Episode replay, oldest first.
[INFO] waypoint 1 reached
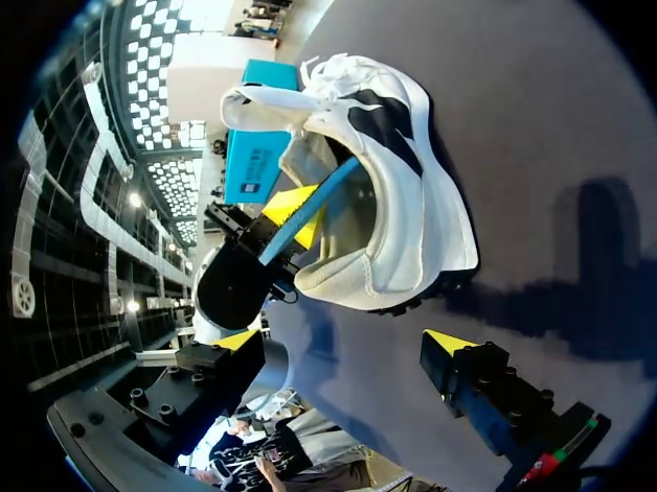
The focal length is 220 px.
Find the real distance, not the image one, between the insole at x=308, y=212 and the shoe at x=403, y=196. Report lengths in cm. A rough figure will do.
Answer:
6
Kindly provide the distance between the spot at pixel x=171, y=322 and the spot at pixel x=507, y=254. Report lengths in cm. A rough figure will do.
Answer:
826
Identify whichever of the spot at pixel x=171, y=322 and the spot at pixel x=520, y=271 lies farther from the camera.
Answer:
spot at pixel x=171, y=322
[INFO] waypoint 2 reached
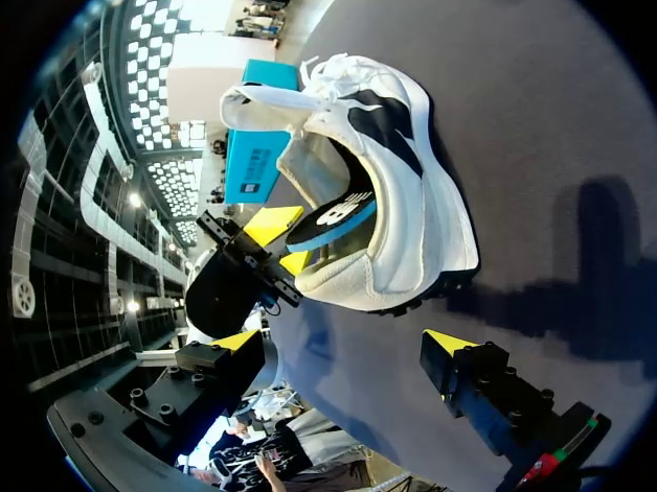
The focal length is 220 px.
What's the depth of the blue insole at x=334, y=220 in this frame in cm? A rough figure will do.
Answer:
12
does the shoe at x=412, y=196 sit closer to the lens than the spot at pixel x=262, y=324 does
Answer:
Yes
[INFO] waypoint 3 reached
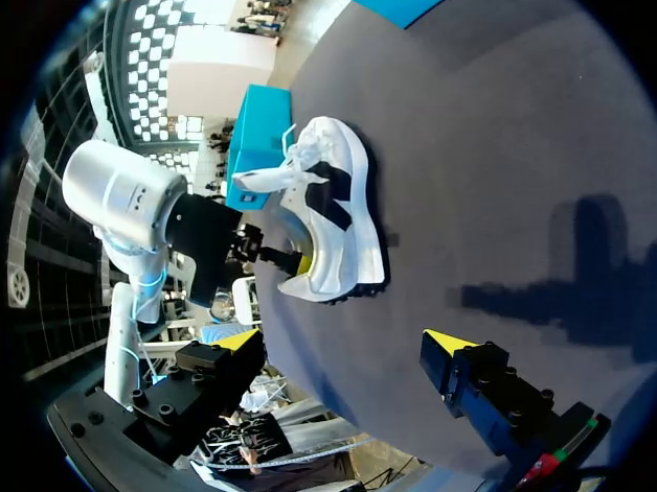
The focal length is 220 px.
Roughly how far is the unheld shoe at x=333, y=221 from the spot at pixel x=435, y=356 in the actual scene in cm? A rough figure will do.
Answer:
19
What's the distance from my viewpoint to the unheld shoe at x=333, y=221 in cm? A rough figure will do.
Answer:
25
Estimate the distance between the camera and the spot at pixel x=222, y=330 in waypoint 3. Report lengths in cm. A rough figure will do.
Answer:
277
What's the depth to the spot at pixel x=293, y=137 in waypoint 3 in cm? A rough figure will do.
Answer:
54
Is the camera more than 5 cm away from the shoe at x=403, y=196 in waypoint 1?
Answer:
Yes
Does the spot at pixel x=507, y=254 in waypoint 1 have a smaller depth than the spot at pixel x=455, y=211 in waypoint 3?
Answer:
Yes
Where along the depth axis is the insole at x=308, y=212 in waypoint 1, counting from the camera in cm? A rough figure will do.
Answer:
13
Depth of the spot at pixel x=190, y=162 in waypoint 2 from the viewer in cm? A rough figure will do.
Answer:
558
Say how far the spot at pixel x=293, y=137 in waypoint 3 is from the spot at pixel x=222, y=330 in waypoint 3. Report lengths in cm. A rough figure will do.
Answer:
306
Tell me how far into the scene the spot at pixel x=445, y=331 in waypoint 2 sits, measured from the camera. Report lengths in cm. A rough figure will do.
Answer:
17
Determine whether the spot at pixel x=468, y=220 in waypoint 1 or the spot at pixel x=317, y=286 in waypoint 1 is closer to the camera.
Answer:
spot at pixel x=317, y=286 in waypoint 1
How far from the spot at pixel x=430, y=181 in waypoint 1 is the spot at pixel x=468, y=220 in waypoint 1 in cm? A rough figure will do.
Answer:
4
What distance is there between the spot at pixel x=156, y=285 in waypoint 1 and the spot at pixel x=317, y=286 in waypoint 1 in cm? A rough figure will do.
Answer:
824
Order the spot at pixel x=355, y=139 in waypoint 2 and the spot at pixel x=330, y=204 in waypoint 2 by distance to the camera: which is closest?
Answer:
spot at pixel x=355, y=139 in waypoint 2
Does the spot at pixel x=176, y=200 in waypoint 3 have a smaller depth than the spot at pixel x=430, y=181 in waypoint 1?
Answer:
No
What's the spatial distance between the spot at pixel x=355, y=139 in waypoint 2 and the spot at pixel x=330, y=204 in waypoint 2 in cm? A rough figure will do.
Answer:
5
